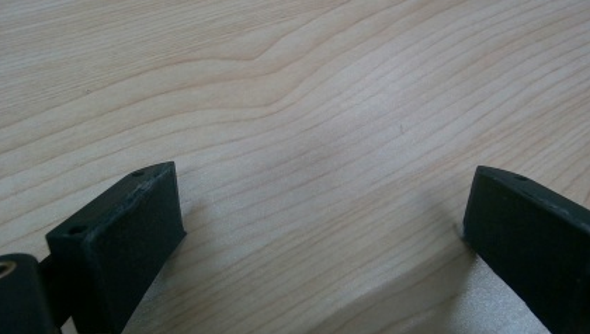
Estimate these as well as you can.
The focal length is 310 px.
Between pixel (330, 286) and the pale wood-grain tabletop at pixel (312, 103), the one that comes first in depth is pixel (330, 286).
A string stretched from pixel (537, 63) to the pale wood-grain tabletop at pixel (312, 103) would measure 99mm.
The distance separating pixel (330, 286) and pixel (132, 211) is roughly 58mm.
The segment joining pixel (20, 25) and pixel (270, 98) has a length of 120mm.
